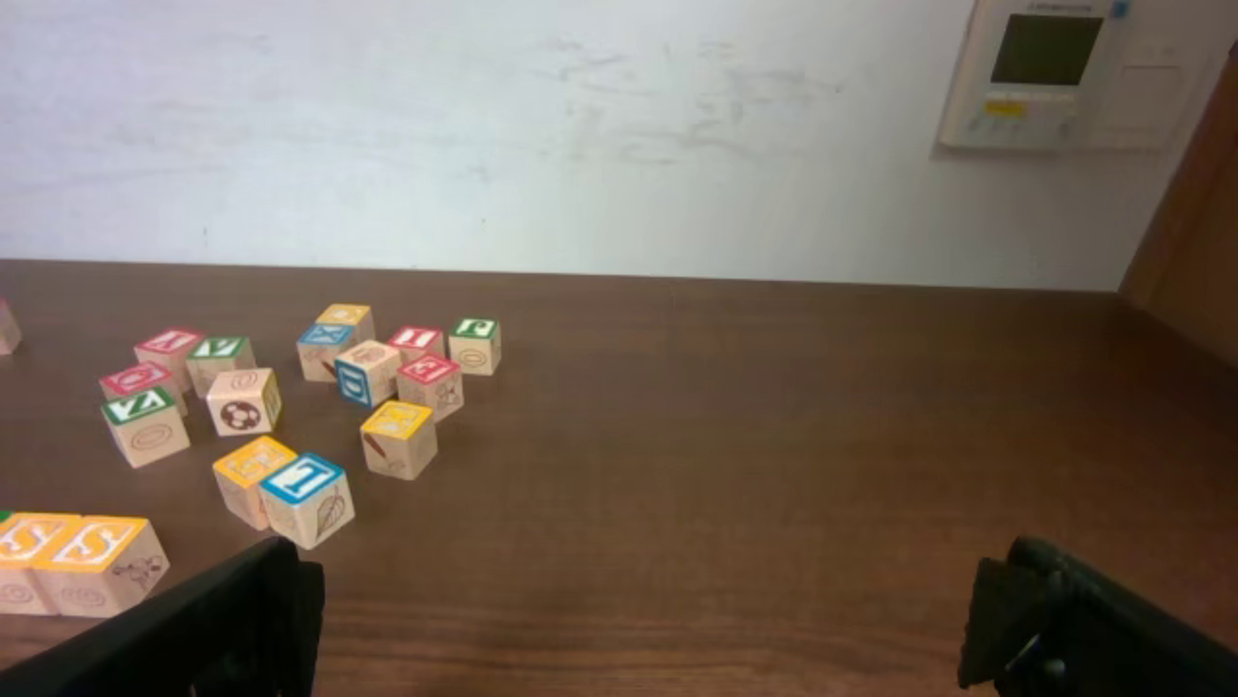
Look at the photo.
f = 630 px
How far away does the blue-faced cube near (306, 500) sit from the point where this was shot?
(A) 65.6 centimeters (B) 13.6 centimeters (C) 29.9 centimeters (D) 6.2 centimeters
(C)
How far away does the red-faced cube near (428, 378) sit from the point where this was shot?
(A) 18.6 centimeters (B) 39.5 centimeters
(B)
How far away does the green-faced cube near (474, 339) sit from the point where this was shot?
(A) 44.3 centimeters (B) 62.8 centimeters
(A)
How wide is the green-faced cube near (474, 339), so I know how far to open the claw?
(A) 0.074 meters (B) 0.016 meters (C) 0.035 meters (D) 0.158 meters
(C)
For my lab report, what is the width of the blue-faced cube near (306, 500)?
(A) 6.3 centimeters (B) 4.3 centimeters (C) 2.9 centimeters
(B)
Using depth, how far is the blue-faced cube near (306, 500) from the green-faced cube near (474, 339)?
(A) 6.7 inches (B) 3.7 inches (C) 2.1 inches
(A)
